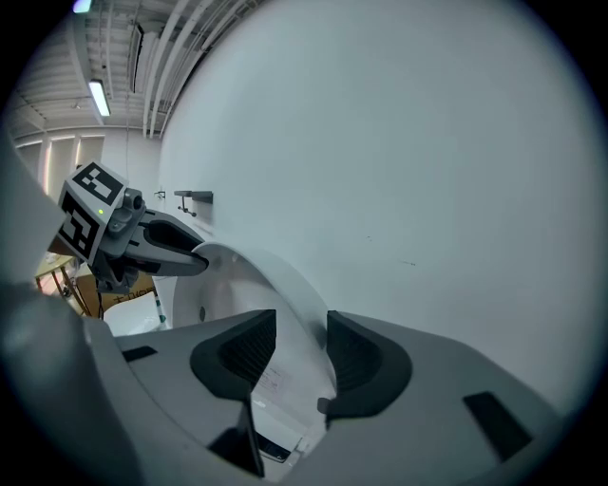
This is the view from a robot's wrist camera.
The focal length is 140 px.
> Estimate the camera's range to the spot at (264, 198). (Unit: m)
approx. 0.329 m
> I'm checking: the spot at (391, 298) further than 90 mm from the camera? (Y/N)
Y
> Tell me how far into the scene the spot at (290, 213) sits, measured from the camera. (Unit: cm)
approx. 29.2 cm
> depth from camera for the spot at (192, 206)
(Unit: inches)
approx. 25.7 in
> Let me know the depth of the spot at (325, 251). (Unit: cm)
approx. 25.7 cm
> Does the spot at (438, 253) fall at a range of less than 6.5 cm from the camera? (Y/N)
N
